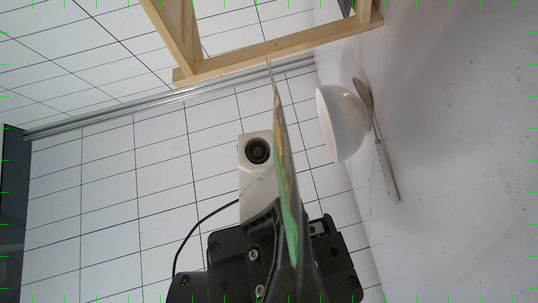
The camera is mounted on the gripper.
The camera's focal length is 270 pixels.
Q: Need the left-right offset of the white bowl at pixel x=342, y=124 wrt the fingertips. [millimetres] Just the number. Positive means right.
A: +65
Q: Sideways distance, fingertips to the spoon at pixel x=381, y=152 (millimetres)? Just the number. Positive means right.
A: +121
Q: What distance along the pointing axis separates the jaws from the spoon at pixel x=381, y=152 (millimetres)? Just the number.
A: 270
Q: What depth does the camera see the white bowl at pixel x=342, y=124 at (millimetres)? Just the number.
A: 389
